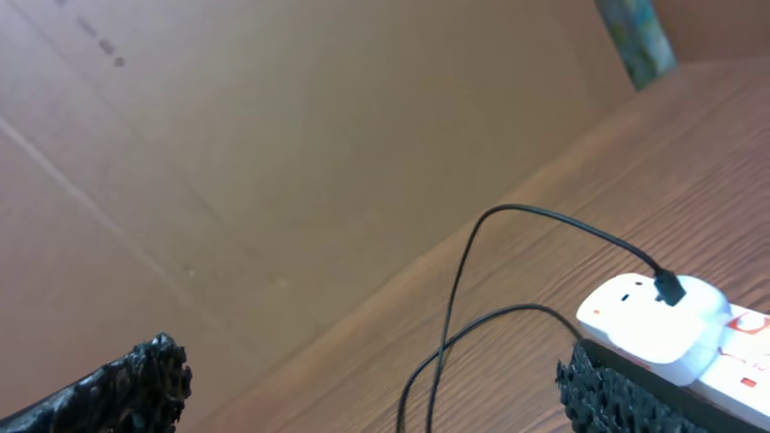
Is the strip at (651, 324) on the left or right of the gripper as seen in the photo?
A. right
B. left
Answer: A
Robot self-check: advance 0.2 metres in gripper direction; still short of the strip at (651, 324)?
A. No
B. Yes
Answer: A
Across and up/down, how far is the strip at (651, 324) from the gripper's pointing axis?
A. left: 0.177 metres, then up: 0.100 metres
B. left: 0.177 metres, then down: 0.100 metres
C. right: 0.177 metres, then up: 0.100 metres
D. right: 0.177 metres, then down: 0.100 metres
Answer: D
